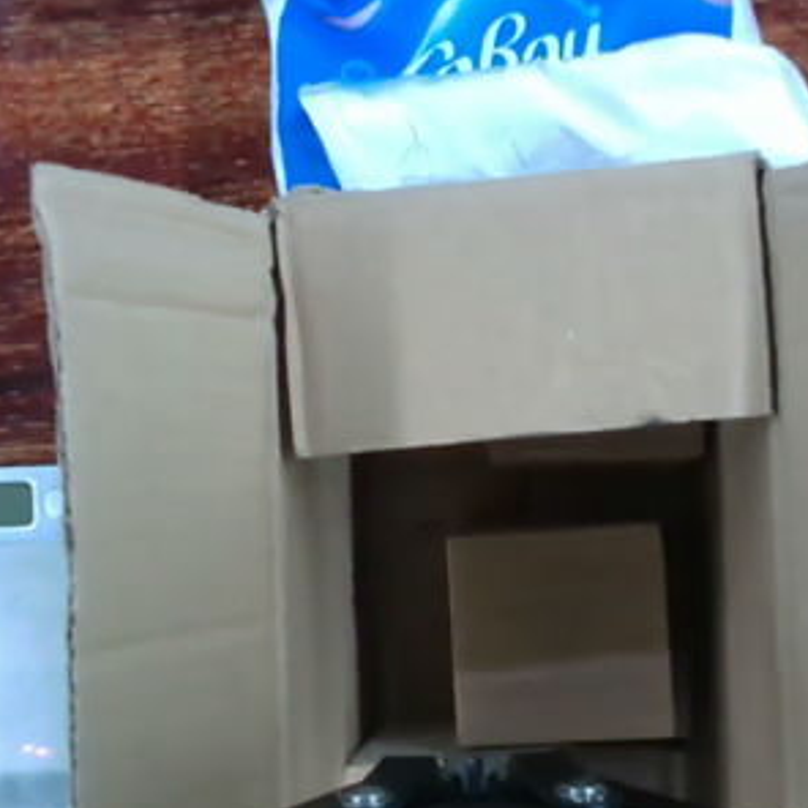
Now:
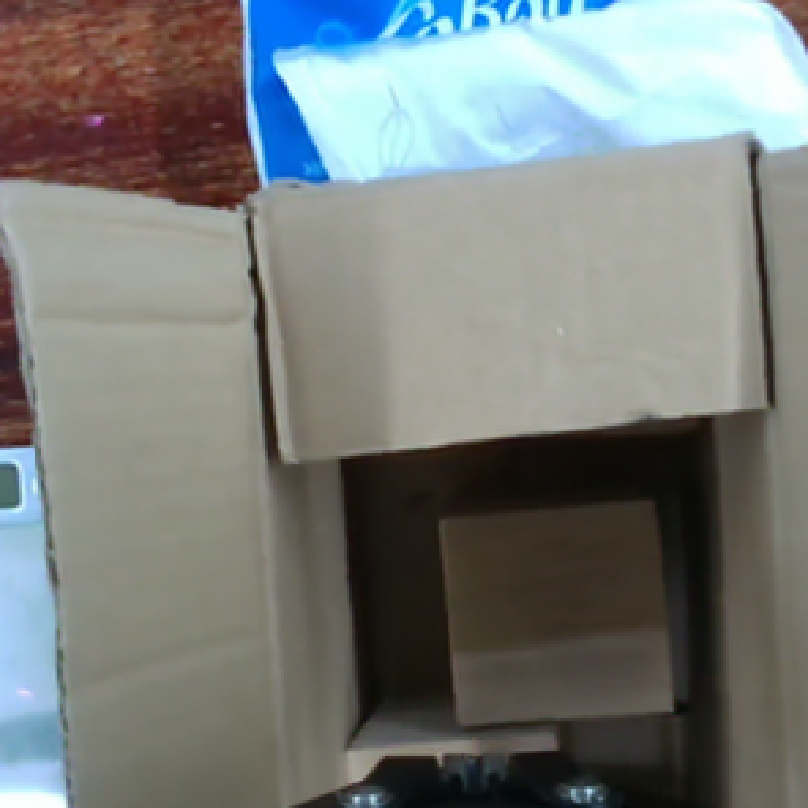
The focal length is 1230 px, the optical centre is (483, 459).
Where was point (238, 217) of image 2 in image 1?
[263, 218]
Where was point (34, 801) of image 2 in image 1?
out of view
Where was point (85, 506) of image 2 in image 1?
[104, 478]
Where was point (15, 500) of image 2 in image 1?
[28, 519]
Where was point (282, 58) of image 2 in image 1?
[308, 93]
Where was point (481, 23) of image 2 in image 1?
[499, 62]
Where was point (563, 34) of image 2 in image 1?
[578, 74]
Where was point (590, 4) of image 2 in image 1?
[604, 46]
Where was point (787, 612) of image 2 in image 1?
[789, 616]
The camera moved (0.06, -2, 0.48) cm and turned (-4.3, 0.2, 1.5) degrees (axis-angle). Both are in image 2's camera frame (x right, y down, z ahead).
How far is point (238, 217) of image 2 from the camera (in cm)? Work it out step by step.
Match in image 1: (263, 218)
Lens distortion: small
Without the rotation = (263, 218) rotated by (4.3, -0.2, -1.5) degrees = (247, 126)
Shift in y = 126 − 217 = -91 px
Pixels from centre = 126 − 459 = -333 px
Depth = (focal length × move down − pixels from centre × move ahead) / shift = (1230 × (-2) − (-333) × 0.48) / (-91) = (-2460 − (-159.84)) / (-91) = -2300.16 / (-91) = 25.3 cm
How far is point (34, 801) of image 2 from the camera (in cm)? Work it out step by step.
Match in image 1: out of view, so can't triangulate
Depth by eye ≈ 39.4 cm
